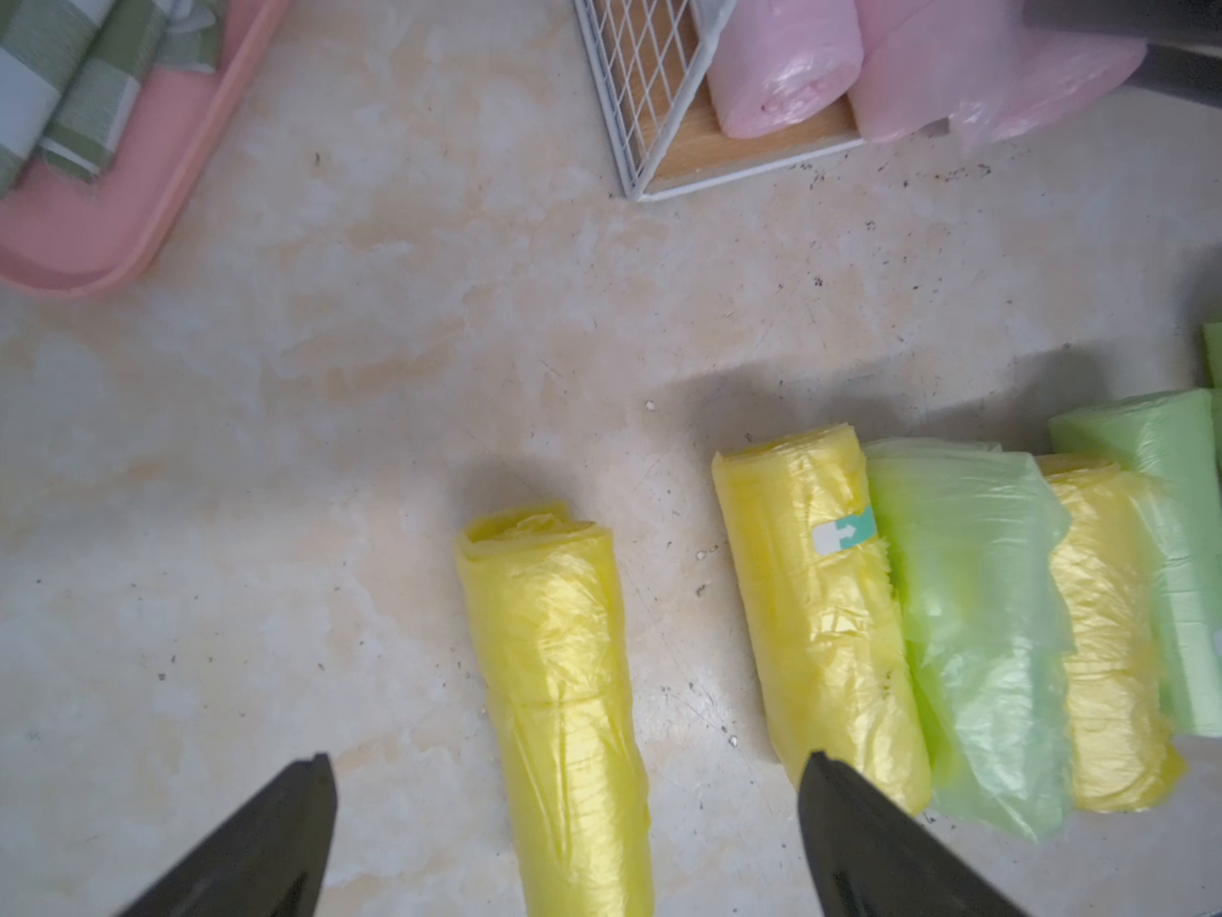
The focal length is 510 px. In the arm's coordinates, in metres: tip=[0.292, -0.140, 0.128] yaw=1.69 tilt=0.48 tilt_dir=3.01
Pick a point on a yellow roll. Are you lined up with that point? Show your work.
Yellow roll: pixel (537, 562)
Going straight down, the gripper lands at: (525, 652)
Offset right in the picture ≈ 0.004 m
Offset up in the picture ≈ 0.027 m
Picture right, in the arm's axes = (cos(yaw), sin(yaw)) = (cos(1.69), sin(1.69)) = (-0.119, 0.993)
Picture up, in the arm's axes = (-sin(yaw), cos(yaw)) = (-0.993, -0.119)
Move = offset right × picture right + offset up × picture up = 0.004 × (-0.119, 0.993) + 0.027 × (-0.993, -0.119) = (-0.027, 0.001) m
Target = tip + move = (0.292, -0.140) + (-0.027, 0.001) = (0.265, -0.139) m
Length of the move = √((-0.027)² + 0.001²) = 0.027 m
Lined up (within 0.02 m)? 0.027 ≥ 0.02, so no
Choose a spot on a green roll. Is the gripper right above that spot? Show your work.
Green roll: pixel (970, 513)
Going straight down, the gripper lands at: (525, 652)
Offset right in the picture ≈ 0.145 m
Offset up in the picture ≈ 0.041 m
Picture right, in the arm's axes = (cos(yaw), sin(yaw)) = (cos(1.69), sin(1.69)) = (-0.119, 0.993)
Picture up, in the arm's axes = (-sin(yaw), cos(yaw)) = (-0.993, -0.119)
Move = offset right × picture right + offset up × picture up = 0.145 × (-0.119, 0.993) + 0.041 × (-0.993, -0.119) = (-0.058, 0.139) m
Target = tip + move = (0.292, -0.140) + (-0.058, 0.139) = (0.234, -0.001) m
Length of the move = √((-0.058)² + 0.139²) = 0.151 m
Lined up (within 0.02 m)? 0.151 ≥ 0.02, so no
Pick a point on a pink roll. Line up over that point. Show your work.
Pink roll: pixel (787, 62)
Going straight down, the gripper lands at: (525, 652)
Offset right in the picture ≈ 0.082 m
Offset up in the picture ≈ 0.173 m
Picture right, in the arm's axes = (cos(yaw), sin(yaw)) = (cos(1.69), sin(1.69)) = (-0.119, 0.993)
Picture up, in the arm's axes = (-sin(yaw), cos(yaw)) = (-0.993, -0.119)
Move = offset right × picture right + offset up × picture up = 0.082 × (-0.119, 0.993) + 0.173 × (-0.993, -0.119) = (-0.182, 0.061) m
Target = tip + move = (0.292, -0.140) + (-0.182, 0.061) = (0.110, -0.079) m
Length of the move = √((-0.182)² + 0.061²) = 0.192 m
Lined up before moving (within 0.02 m)? 0.192 ≥ 0.02, so no
